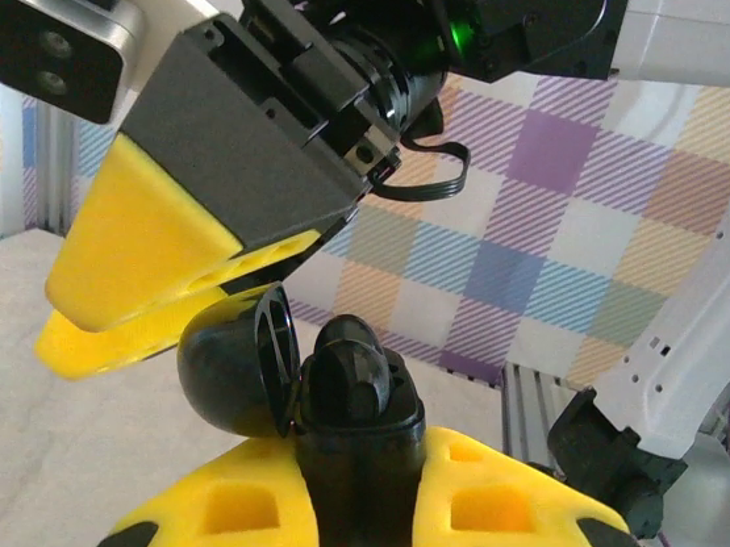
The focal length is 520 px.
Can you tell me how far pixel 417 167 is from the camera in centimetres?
68.6

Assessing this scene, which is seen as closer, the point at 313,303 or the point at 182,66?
the point at 182,66

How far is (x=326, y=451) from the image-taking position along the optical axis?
70 mm

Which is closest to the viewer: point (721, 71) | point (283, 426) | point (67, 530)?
point (283, 426)

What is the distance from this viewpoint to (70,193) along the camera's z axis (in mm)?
805

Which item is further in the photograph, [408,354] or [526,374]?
[408,354]

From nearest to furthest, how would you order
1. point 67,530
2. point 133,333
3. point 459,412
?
point 133,333 < point 67,530 < point 459,412

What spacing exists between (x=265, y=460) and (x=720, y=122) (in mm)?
705

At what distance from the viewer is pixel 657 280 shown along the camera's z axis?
0.670 meters

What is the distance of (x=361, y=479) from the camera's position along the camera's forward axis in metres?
0.071

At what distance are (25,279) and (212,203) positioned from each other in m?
0.655

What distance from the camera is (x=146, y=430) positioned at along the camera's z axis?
0.463 metres

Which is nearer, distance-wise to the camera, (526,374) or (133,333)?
(133,333)

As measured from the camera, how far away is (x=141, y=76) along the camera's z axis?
176 mm

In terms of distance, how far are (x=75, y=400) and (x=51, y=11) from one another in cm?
41.8

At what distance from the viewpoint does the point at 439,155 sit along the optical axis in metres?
0.674

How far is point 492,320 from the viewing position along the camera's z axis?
28.93 inches

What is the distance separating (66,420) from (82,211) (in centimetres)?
42.7

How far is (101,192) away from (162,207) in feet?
0.041

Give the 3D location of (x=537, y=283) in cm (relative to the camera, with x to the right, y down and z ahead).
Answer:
(23.4, 1.3, 70.4)

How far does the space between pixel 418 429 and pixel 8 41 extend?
17.3 cm

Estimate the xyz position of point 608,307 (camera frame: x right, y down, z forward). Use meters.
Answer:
(0.328, 0.045, 0.695)

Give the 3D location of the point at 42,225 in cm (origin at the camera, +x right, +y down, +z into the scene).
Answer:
(-51.0, -7.6, 80.5)
